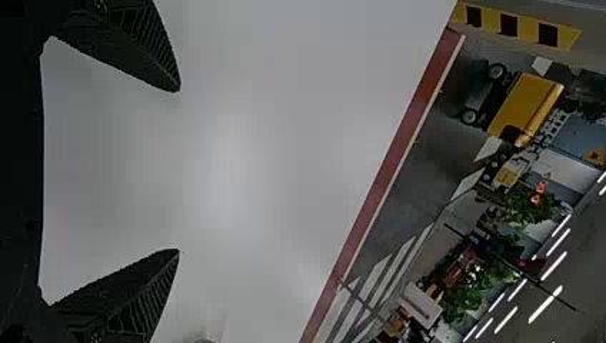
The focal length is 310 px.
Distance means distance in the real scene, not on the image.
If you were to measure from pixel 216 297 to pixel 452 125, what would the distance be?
372.2 centimetres

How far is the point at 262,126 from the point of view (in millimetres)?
285

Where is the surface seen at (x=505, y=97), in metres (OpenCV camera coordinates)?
(2.233, -0.801, 3.391)

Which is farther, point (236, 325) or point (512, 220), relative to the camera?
point (512, 220)

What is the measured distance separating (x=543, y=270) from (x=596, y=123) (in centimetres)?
550.7

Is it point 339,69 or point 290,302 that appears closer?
point 339,69

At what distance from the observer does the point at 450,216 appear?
21.029ft

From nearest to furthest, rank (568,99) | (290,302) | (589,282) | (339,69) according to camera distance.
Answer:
(339,69) → (290,302) → (589,282) → (568,99)

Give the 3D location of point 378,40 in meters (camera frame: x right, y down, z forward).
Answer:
(0.083, -0.144, 0.341)

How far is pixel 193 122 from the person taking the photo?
23.2 cm

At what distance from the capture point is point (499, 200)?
24.596 feet

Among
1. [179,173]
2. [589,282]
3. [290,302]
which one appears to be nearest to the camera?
[179,173]

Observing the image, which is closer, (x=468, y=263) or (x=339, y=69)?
(x=339, y=69)

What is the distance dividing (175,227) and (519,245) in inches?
366.41

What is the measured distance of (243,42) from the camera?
0.743 feet

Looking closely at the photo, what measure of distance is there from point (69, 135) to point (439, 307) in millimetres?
7885

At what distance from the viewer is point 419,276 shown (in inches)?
288.10

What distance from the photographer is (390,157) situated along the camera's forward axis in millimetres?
2792

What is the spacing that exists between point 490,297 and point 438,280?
1319mm

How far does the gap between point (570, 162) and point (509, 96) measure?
6.691 m

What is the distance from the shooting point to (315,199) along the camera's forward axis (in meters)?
0.432

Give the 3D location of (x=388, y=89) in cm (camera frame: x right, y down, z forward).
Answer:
(11.4, -10.9, 41.4)

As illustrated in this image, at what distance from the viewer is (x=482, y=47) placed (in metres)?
3.021
